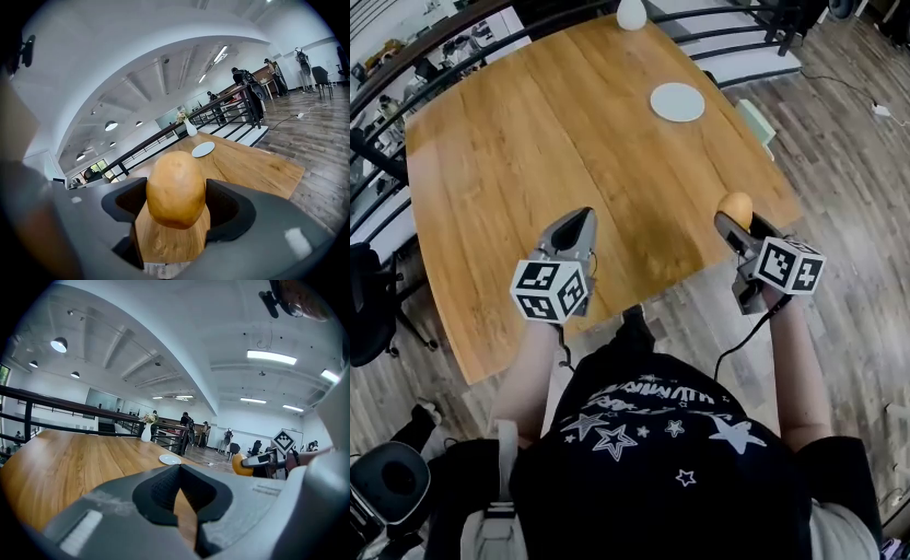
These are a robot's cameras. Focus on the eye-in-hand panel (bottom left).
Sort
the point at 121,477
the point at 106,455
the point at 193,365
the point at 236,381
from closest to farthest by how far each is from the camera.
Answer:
the point at 121,477 < the point at 106,455 < the point at 193,365 < the point at 236,381

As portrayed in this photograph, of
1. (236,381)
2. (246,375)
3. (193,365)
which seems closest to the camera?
(193,365)

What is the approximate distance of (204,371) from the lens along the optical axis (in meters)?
2.221

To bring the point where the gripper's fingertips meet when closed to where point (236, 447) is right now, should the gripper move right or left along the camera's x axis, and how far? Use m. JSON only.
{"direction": "right", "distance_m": 2.247}

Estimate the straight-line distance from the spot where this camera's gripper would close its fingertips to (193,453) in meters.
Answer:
3.439

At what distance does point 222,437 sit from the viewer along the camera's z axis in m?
4.227

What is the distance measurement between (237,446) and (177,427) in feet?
8.465

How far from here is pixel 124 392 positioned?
199.14 inches

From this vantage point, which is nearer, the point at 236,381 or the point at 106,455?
the point at 106,455

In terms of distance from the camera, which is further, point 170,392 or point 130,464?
point 170,392

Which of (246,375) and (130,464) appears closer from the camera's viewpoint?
(130,464)

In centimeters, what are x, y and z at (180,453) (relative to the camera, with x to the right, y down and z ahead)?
(8.8, 80.9, 202.3)

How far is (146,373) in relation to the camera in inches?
156.73

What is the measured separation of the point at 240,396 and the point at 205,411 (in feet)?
6.738

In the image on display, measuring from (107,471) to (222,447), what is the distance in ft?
15.874

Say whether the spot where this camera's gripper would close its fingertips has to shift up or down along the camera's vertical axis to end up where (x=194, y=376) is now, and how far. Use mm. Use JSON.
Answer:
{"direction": "up", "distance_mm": 1106}

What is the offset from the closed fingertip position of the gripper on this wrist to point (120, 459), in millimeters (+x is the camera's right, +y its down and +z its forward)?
(-308, 149, 254)

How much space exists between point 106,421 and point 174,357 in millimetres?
5137

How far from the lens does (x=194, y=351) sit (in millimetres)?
1641

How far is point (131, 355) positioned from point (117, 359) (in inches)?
41.88

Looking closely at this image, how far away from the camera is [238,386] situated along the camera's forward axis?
302.5cm

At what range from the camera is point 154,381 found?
4.440 m

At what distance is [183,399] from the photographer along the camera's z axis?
496.4cm

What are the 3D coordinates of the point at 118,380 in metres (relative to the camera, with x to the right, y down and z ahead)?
(-3.964, -2.771, 4.535)

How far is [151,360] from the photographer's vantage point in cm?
298.8

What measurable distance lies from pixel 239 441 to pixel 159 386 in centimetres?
571.7

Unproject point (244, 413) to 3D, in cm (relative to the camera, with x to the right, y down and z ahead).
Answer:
(360.8, -44.7, 374.0)
